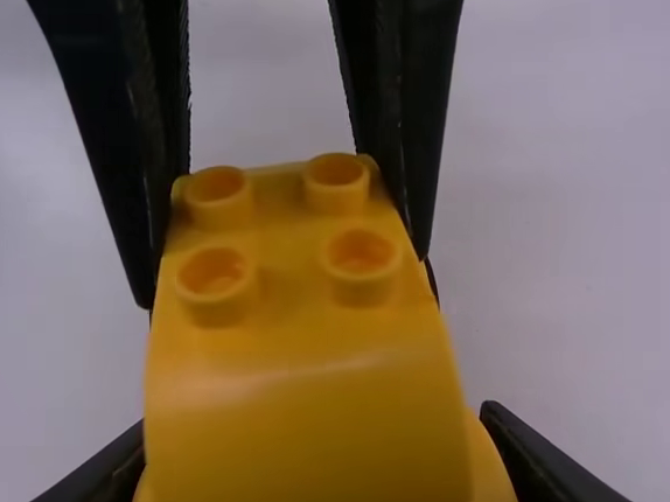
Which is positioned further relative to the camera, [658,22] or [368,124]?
[658,22]

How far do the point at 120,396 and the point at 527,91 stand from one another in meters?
0.189

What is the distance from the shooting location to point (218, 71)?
22.0 centimetres

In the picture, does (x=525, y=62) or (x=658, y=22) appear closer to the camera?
(x=525, y=62)

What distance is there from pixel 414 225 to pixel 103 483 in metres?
0.058

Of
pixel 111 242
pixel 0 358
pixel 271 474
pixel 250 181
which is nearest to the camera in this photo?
pixel 271 474

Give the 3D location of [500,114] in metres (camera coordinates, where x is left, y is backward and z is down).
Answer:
(-0.066, -0.184, -0.054)

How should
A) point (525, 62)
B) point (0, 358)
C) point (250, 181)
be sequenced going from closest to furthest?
point (250, 181) → point (0, 358) → point (525, 62)

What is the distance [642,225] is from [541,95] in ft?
0.258

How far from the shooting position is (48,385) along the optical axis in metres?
0.110

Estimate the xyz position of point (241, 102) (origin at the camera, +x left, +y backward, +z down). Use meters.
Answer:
(0.041, -0.199, -0.064)

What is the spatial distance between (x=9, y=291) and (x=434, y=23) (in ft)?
0.450

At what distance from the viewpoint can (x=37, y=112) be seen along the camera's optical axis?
201mm

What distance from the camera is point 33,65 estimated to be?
0.233 metres

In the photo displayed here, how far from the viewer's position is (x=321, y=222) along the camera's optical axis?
61 mm

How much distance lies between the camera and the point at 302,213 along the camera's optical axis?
63mm

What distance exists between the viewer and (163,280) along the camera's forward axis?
0.054 metres

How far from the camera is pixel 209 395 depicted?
46 mm

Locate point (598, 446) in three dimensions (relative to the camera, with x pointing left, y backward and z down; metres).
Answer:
(-0.056, -0.096, 0.041)

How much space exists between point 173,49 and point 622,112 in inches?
6.91

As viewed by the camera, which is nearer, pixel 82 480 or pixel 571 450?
pixel 82 480

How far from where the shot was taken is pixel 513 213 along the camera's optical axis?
14.5 cm

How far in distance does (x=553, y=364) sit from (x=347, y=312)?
0.080 meters
